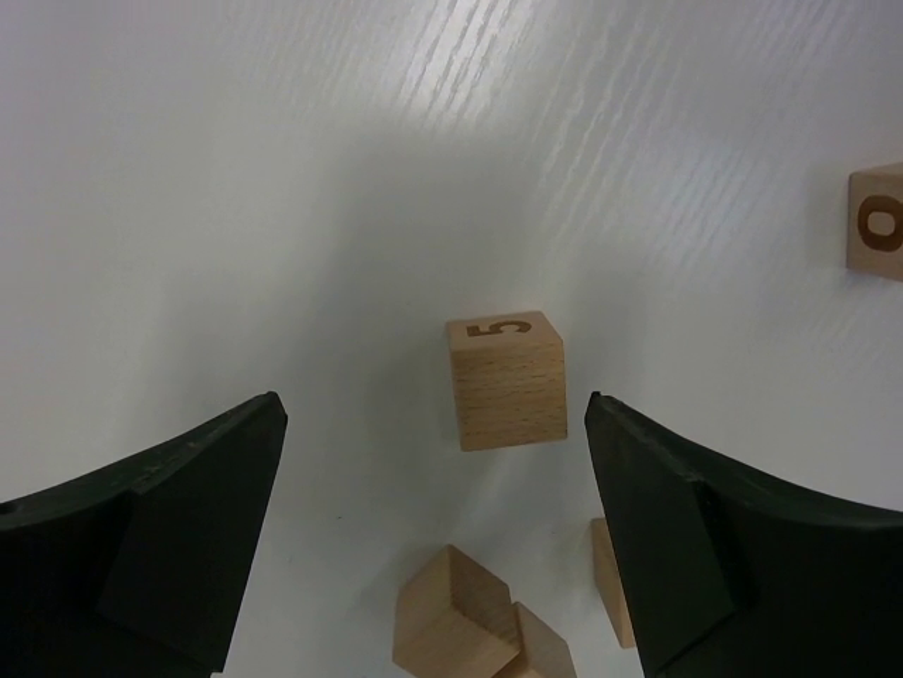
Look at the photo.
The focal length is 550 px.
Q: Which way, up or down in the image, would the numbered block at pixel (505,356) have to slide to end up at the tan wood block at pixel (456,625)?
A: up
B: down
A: B
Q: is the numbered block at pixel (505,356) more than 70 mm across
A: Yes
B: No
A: B
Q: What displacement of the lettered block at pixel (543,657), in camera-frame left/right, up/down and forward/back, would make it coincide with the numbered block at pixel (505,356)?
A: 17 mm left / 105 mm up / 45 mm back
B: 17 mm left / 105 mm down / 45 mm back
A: A
